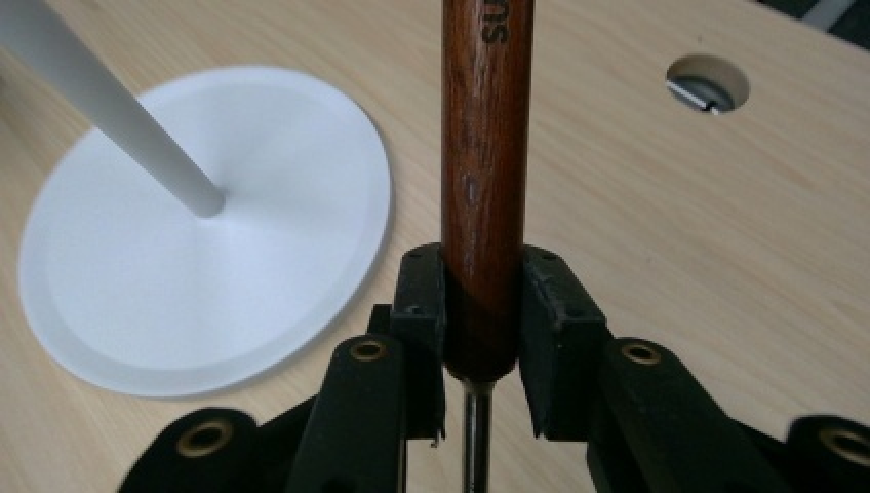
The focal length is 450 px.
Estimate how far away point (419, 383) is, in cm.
7.3
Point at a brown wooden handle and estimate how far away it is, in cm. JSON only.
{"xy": [487, 25], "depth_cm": 7.8}
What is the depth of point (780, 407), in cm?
19.8
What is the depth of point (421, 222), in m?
0.250
